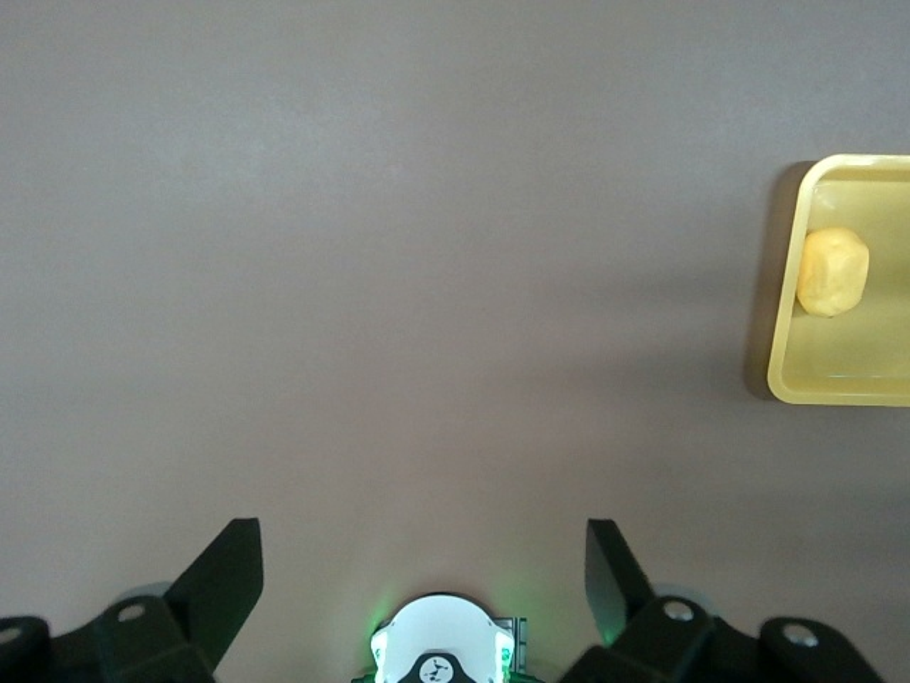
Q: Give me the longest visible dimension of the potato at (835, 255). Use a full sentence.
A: The estimate for the length of the potato at (835, 255) is 9.0 centimetres.
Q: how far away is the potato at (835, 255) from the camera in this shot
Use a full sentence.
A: The estimated depth of the potato at (835, 255) from the camera is 54.5 centimetres.
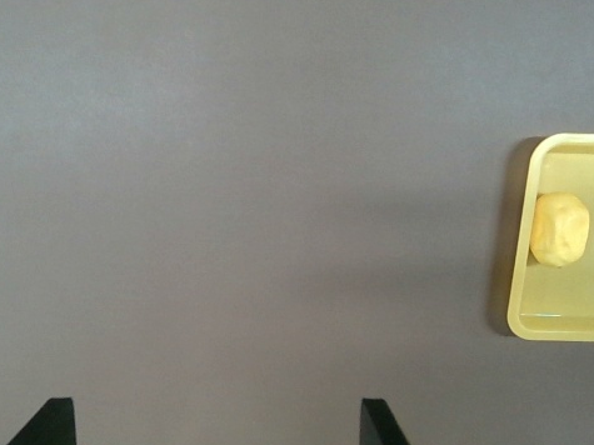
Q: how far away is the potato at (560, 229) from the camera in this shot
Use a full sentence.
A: The estimated depth of the potato at (560, 229) from the camera is 57.1 centimetres.
